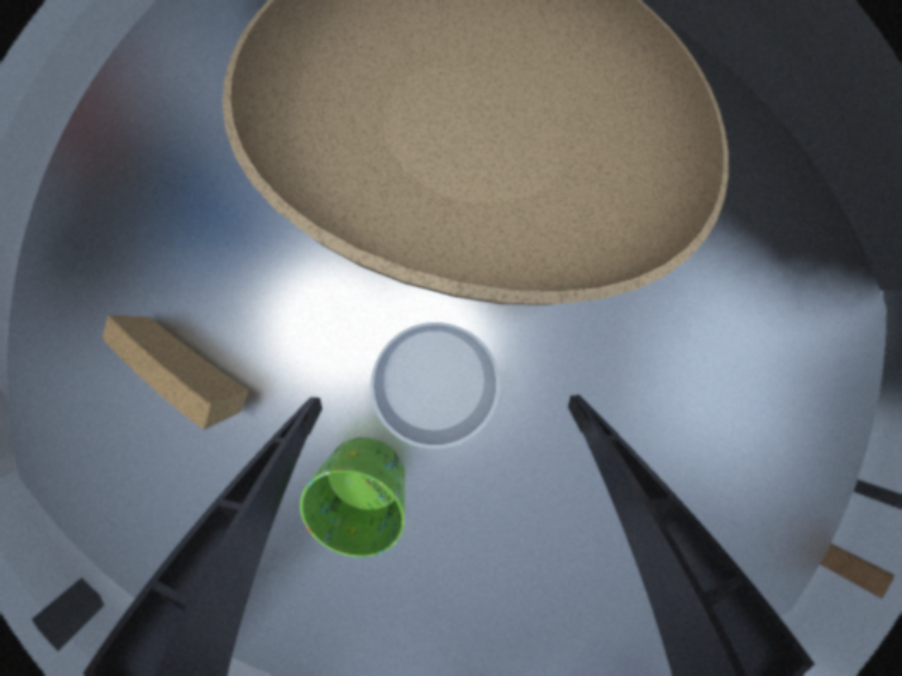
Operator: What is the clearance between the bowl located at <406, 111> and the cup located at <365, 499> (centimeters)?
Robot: 7.8
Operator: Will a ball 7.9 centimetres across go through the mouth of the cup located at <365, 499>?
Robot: no
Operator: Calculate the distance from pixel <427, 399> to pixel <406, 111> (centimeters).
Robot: 16.7
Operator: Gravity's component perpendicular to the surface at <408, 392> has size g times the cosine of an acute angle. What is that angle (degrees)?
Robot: 0
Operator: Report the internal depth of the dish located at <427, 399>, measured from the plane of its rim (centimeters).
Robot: 1.5
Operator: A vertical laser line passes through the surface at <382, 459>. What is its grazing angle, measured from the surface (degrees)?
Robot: 2
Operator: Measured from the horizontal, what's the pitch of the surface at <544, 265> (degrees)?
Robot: 47
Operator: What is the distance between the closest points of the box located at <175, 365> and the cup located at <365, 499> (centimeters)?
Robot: 5.9
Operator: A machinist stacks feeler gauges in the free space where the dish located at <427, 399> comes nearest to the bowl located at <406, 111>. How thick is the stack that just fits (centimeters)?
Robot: 2.6
